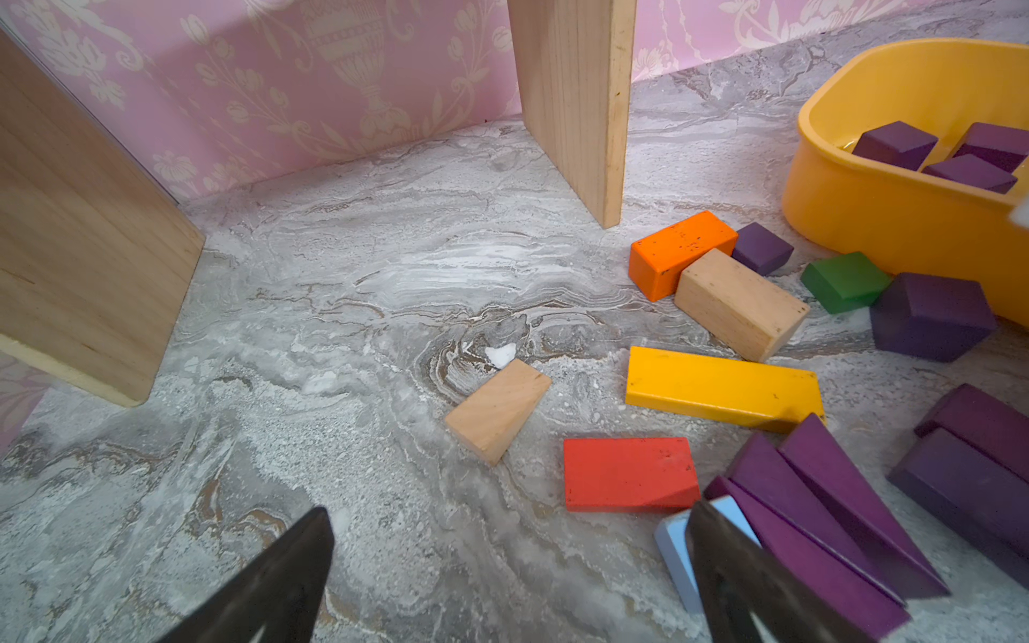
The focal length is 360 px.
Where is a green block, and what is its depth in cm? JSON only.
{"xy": [844, 282], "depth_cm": 21.0}
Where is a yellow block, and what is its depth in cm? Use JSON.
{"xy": [720, 389], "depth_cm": 18.7}
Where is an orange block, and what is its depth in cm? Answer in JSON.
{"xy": [662, 253], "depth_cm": 22.8}
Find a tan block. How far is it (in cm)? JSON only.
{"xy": [734, 302], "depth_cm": 19.8}
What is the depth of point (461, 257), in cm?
30.4
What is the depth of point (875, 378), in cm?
19.1
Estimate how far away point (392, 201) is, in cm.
37.3
